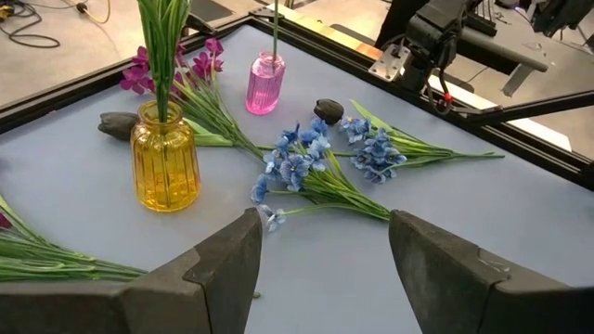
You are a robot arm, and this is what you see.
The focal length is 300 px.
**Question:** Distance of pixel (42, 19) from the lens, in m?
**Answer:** 1.952

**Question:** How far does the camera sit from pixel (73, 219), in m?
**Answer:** 0.288

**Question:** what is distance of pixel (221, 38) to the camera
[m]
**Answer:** 0.584

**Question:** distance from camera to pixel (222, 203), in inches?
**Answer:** 13.3

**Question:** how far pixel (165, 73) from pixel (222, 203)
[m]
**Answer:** 0.151

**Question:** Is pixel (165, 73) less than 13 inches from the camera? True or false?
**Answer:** true

